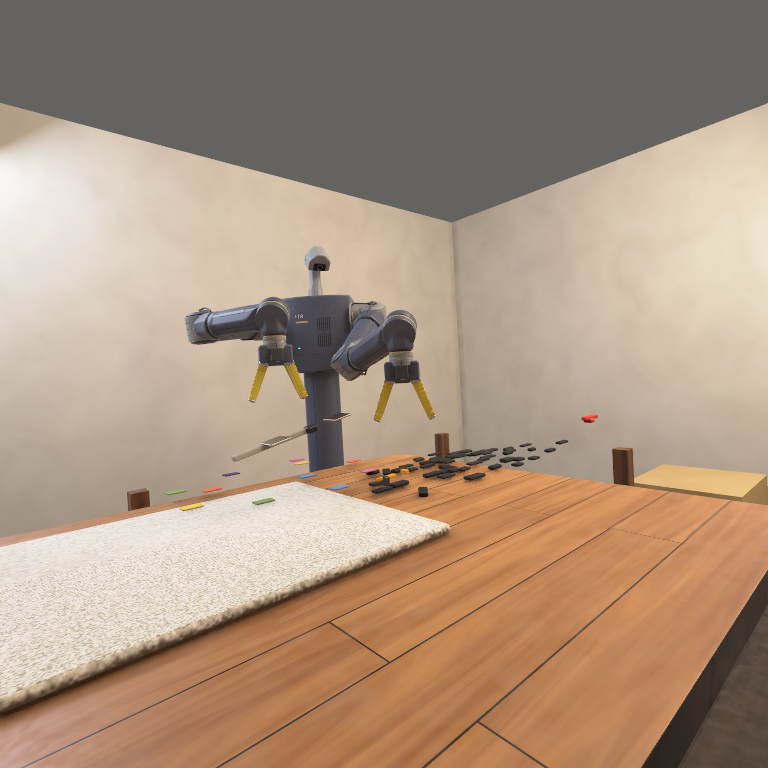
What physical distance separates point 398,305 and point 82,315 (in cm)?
228.4

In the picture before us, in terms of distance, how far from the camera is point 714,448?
112.73 inches

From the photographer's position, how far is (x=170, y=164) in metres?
2.699

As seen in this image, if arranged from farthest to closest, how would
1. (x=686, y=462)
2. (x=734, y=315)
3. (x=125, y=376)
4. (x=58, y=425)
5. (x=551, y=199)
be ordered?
(x=551, y=199) > (x=686, y=462) > (x=734, y=315) > (x=125, y=376) > (x=58, y=425)

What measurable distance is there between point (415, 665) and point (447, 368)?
12.602 feet

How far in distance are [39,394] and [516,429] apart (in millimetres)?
3336

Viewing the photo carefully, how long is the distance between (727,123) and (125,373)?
12.472 feet

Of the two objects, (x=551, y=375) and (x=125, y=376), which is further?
(x=551, y=375)

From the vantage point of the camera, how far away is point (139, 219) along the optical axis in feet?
8.477

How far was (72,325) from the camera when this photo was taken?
2367 millimetres

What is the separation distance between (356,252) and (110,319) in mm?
1826

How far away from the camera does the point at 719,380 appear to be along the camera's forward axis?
282.4 centimetres

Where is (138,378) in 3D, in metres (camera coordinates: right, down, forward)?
(-1.383, -0.031, 2.564)

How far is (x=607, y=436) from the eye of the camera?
336.0 centimetres

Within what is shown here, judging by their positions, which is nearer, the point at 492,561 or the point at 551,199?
the point at 492,561

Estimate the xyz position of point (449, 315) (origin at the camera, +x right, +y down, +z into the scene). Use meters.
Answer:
(0.619, -0.648, 4.303)

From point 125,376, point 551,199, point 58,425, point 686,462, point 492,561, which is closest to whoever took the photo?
point 492,561

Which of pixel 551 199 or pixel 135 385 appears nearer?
pixel 135 385

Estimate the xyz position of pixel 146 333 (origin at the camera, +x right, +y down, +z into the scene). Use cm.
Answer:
(-135.4, -28.8, 259.5)

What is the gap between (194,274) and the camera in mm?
2776

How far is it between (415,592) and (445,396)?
362.5cm

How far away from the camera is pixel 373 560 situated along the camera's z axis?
76.2cm

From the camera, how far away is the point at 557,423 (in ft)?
11.982
